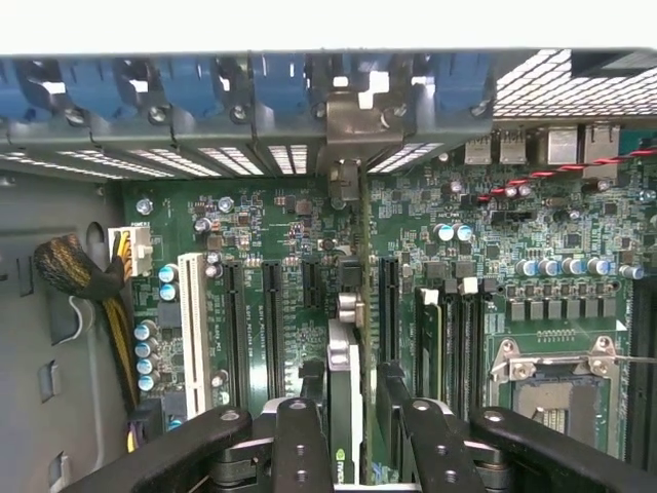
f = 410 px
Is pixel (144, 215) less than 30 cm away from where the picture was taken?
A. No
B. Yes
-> B
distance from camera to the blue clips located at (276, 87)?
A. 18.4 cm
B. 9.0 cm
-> B
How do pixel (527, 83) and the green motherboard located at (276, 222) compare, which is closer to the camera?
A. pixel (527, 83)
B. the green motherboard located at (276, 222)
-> A
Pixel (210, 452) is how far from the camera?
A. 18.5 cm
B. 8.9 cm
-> B
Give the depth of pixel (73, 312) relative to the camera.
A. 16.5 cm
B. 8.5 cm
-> A
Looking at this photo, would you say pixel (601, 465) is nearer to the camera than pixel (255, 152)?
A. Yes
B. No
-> A
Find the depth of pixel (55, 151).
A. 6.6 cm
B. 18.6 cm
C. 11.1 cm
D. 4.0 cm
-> C
